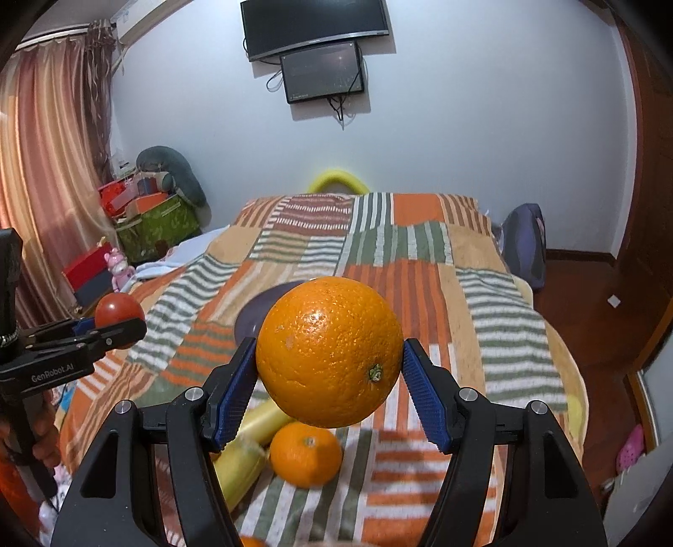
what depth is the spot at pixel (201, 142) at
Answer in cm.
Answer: 133.5
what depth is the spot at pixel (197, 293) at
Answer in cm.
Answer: 44.3
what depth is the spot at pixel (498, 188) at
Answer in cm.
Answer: 115.1
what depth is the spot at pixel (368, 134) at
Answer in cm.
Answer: 117.3
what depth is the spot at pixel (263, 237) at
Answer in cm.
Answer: 57.7
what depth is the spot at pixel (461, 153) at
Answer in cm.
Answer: 110.7
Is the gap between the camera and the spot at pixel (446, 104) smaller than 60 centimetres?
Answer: no
